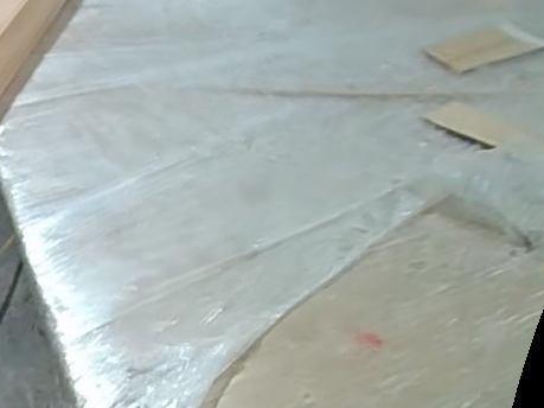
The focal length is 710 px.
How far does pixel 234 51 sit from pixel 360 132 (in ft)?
0.31

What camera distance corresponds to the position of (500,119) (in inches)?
13.47

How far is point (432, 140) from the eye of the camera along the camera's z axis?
329mm

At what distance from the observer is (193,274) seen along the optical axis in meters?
0.25

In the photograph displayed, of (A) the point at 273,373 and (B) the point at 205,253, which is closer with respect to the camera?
(A) the point at 273,373

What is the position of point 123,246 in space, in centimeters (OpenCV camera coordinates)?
(-5.5, 1.6, 26.2)

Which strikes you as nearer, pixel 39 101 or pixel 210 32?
pixel 39 101

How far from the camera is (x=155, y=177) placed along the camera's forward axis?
29.5cm

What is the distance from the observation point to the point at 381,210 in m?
0.28

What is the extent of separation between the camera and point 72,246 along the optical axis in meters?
0.26

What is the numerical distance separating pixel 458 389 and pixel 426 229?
77 mm

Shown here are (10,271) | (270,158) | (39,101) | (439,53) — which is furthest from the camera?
(10,271)

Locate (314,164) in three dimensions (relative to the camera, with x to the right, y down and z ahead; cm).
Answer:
(1.9, -1.7, 31.1)

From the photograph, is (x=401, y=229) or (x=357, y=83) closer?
(x=401, y=229)

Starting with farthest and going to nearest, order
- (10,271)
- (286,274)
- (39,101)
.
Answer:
1. (10,271)
2. (39,101)
3. (286,274)

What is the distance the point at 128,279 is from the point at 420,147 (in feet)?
0.48

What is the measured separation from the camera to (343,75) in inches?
14.74

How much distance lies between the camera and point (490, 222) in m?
0.28

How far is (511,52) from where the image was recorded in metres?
0.41

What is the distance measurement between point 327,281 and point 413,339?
3.6cm

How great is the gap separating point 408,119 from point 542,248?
9.9 centimetres

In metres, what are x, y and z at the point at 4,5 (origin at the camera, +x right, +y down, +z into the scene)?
(-0.399, -0.296, 1.048)

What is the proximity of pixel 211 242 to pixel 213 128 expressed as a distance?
0.08 m
